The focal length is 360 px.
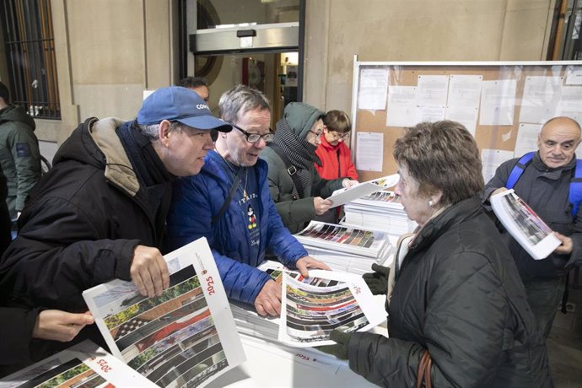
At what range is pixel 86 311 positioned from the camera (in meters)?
0.92

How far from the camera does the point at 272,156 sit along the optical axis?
2.16 meters

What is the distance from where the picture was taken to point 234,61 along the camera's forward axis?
522 cm

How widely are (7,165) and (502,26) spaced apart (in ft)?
14.8

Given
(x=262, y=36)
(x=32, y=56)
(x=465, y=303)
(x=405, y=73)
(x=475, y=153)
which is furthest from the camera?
(x=32, y=56)

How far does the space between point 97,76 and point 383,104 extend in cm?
446

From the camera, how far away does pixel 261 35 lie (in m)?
4.23

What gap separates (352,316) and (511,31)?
3105mm

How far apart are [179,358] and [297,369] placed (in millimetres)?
359

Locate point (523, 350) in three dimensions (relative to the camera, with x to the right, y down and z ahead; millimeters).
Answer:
(626, 422, 961)

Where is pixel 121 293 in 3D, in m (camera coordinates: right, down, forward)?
(-0.41, 0.24, 0.86)

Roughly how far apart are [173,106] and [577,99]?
3.03 m

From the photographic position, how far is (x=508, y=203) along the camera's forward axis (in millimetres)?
1826

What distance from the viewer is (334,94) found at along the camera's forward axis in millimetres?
3828

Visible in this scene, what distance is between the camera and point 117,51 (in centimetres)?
516

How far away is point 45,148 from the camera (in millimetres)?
6199

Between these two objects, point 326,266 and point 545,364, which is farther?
point 326,266

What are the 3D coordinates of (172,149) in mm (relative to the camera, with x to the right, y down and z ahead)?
(-378, -141, 1137)

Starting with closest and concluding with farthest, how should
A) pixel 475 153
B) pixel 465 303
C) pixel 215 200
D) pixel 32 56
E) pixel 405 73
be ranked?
1. pixel 465 303
2. pixel 475 153
3. pixel 215 200
4. pixel 405 73
5. pixel 32 56

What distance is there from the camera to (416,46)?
3.39 metres

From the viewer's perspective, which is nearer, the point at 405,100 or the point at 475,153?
the point at 475,153

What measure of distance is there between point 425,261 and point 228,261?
2.30 feet

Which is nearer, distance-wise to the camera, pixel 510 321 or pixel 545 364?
pixel 510 321
